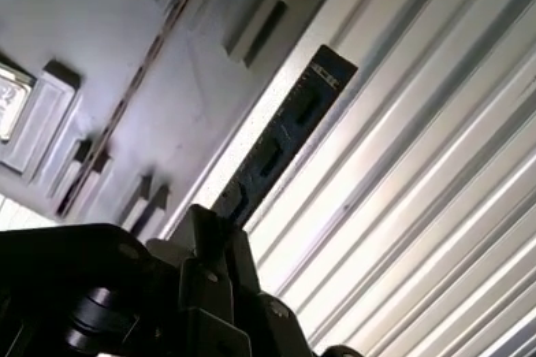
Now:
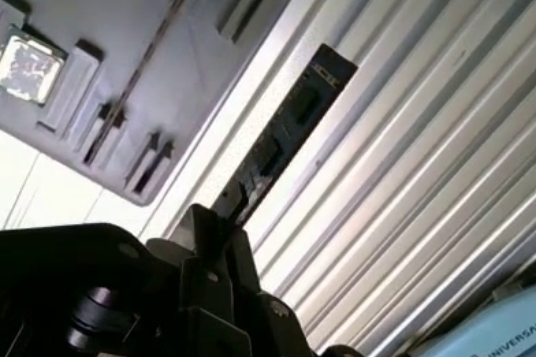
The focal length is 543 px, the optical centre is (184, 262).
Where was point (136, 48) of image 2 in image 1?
[121, 72]
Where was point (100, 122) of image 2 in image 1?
[77, 165]
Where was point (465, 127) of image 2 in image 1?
[530, 168]
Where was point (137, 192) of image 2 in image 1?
hidden
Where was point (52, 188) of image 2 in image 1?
hidden
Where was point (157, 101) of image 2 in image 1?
[149, 136]
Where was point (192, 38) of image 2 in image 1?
[192, 60]
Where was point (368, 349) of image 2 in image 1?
out of view
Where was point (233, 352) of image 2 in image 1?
on the gripper
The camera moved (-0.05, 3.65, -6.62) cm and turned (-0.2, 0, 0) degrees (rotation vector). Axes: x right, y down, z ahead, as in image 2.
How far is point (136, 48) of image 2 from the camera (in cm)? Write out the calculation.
Same point in image 1: (121, 72)
Lens distortion: small
Corrected for the turn = (121, 72) rotated by (0.2, 0, 0) degrees = (121, 70)
Disparity in y = 70 - 48 = 22 px
Pixels from centre = 70 - 262 = -192 px
Depth = (focal length × move down - pixels from centre × move ahead) / disparity = (543 × 3.65 - (-192) × (-6.62)) / 22 = (1981.95 - 1271.04) / 22 = 710.91 / 22 = 32.3 cm
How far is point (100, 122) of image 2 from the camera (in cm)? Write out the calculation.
Same point in image 1: (77, 165)
Lens distortion: small
Corrected for the turn = (77, 165) rotated by (0.2, 0, 0) degrees = (77, 163)
Disparity in y = 163 - 122 = 41 px
Pixels from centre = 163 - 262 = -99 px
Depth = (focal length × move down - pixels from centre × move ahead) / disparity = (543 × 3.65 - (-99) × (-6.62)) / 41 = (1981.95 - 655.38) / 41 = 1326.57 / 41 = 32.4 cm
